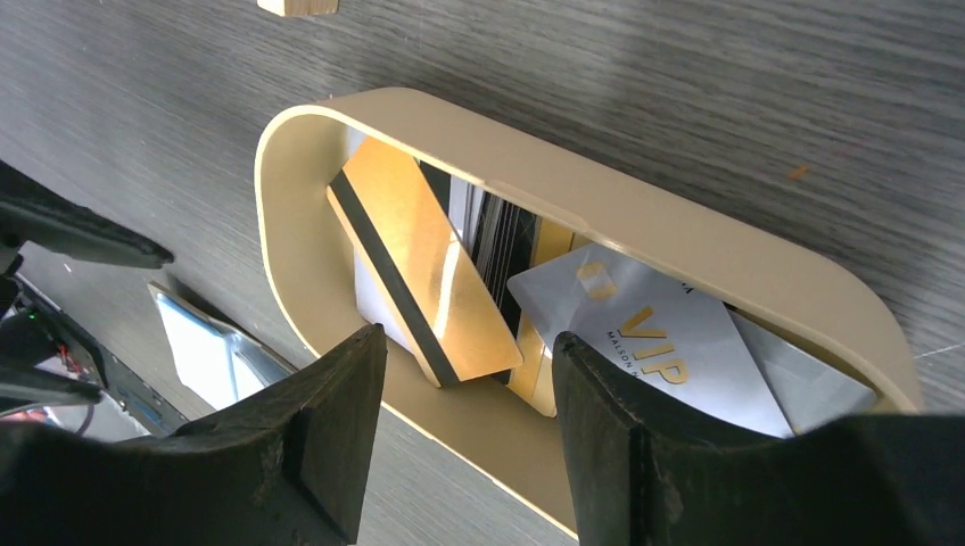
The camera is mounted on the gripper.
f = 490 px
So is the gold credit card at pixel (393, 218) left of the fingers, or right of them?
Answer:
left
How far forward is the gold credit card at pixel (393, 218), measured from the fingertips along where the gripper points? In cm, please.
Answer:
3.7
